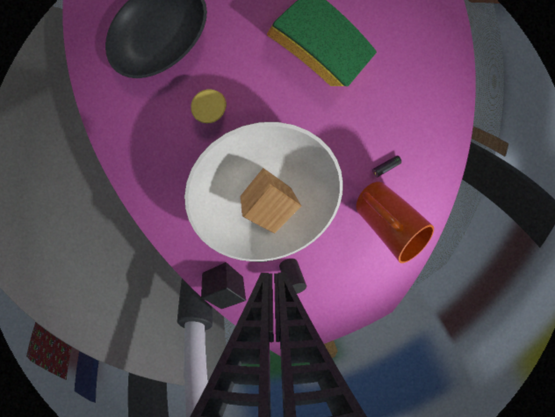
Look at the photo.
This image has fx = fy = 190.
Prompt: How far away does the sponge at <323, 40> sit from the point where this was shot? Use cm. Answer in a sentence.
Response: Looking through the camera, the sponge at <323, 40> is about 11.4 centimeters away.

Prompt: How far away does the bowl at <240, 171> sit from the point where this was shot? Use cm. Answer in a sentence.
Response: Looking through the camera, the bowl at <240, 171> is about 20.4 centimeters away.

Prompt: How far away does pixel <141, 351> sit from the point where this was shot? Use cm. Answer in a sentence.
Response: Looking through the camera, pixel <141, 351> is about 34.9 centimeters away.

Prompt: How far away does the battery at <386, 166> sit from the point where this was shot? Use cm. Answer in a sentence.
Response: Looking through the camera, the battery at <386, 166> is about 23.3 centimeters away.

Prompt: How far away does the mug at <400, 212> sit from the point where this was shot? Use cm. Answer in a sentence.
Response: Looking through the camera, the mug at <400, 212> is about 20.2 centimeters away.

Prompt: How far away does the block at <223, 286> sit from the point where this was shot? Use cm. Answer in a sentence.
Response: Looking through the camera, the block at <223, 286> is about 24.9 centimeters away.

